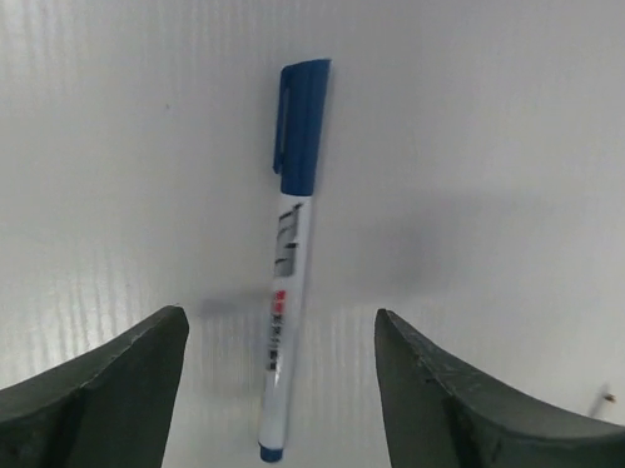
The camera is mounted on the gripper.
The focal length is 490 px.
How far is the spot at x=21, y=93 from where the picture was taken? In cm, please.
14.6 cm
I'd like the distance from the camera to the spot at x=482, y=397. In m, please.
0.080 m
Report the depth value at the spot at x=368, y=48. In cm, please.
15.9 cm
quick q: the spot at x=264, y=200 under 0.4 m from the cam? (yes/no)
Yes
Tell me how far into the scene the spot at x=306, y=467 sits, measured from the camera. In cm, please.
18.8 cm
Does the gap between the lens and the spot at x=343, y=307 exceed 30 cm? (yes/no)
No
